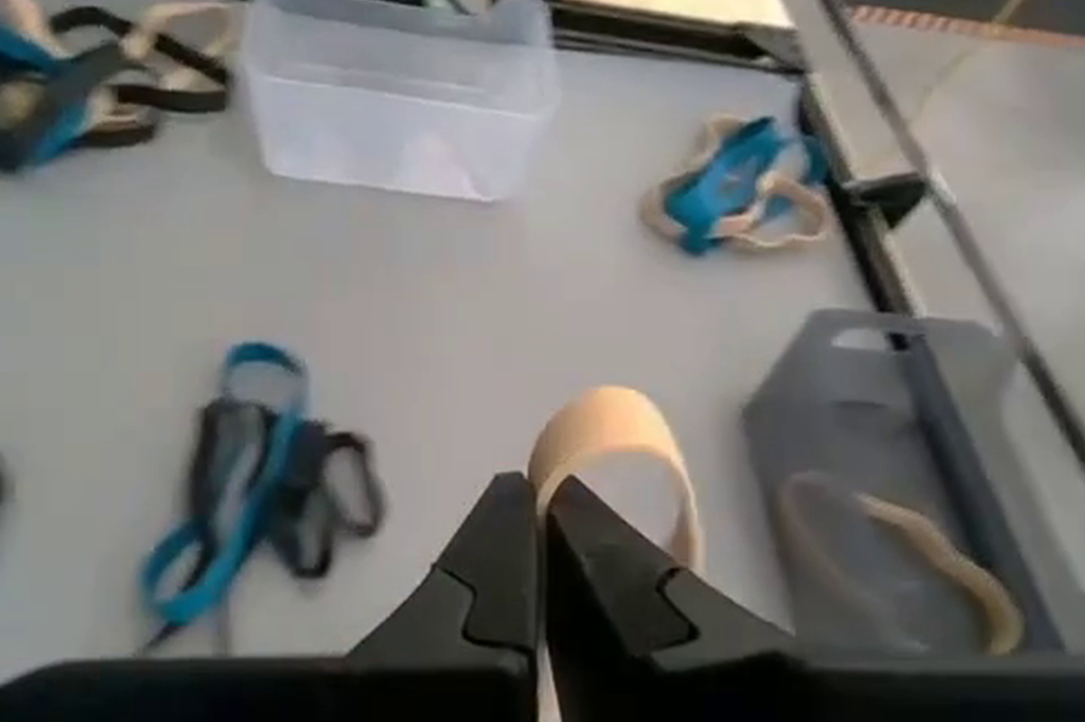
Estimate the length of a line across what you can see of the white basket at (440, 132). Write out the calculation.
Physical size ≈ 19.2 cm
Edge pixels: (244, 80), (557, 100)
Size in pixels = √((557 − 244)² + (100 − 80)²) = 314 px
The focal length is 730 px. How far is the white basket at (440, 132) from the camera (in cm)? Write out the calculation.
Depth = focal length × physical size ÷ size in pixels = 730 × 19.2 ÷ 314 = 44.6 cm
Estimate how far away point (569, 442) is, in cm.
10.8
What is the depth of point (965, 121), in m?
2.31
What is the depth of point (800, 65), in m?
0.66
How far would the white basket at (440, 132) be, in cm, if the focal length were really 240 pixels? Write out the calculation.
Depth = focal length × physical size ÷ size in pixels = 240 × 19.2 ÷ 314 = 14.7 cm
